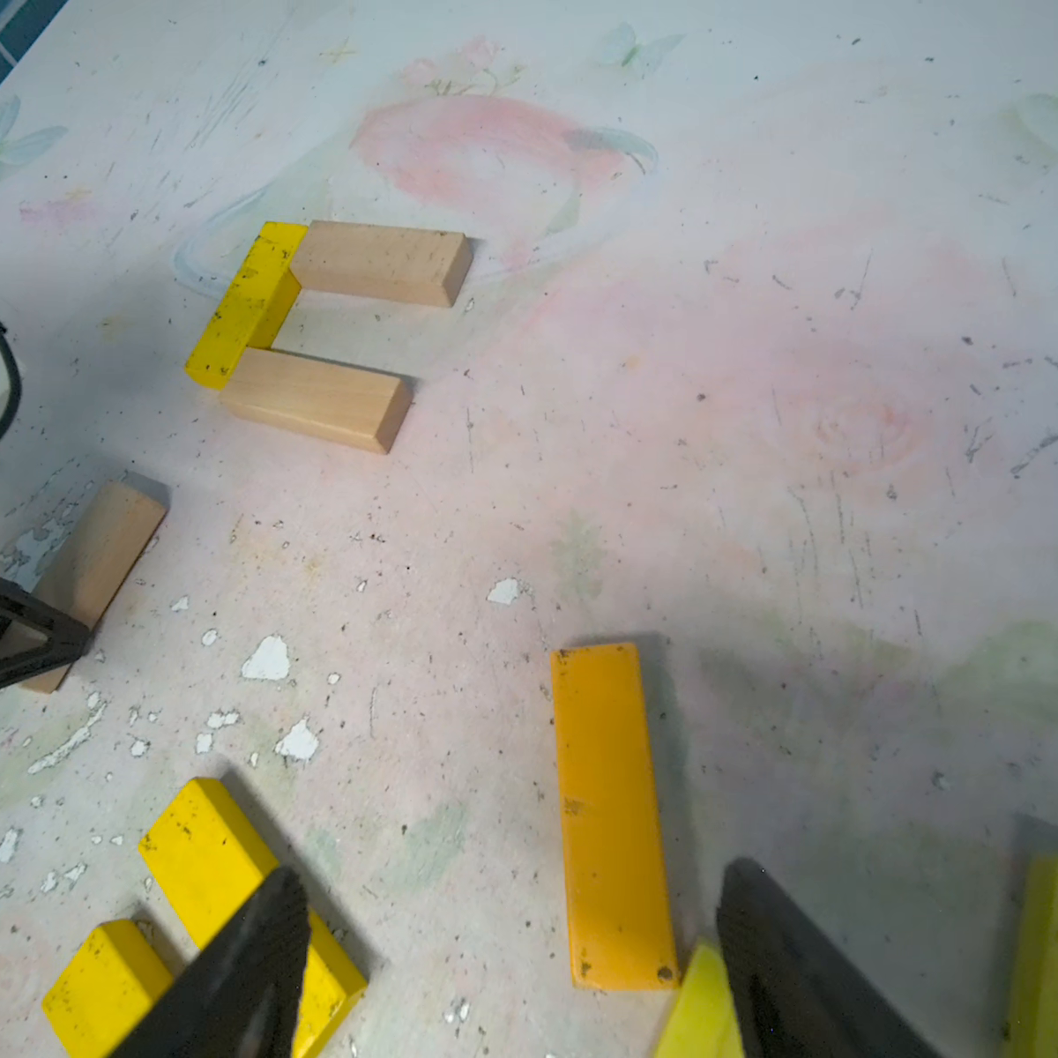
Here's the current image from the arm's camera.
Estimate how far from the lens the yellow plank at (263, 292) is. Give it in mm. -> 303 mm
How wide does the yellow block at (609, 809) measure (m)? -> 0.03 m
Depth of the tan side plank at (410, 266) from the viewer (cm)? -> 28 cm
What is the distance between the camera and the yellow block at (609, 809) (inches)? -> 7 in
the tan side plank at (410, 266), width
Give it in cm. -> 3 cm
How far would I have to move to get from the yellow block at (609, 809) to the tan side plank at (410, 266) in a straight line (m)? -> 0.24 m
